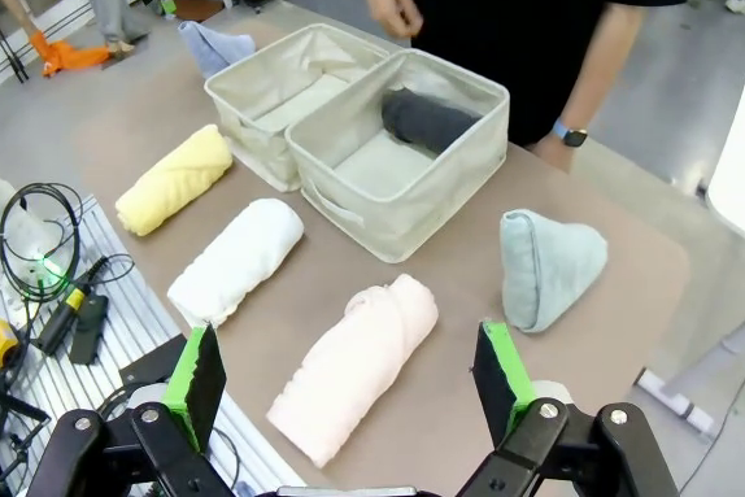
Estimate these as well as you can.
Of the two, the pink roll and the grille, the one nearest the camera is the pink roll.
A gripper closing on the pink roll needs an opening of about ten centimetres.
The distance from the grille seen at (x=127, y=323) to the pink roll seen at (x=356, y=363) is fifty-five centimetres.
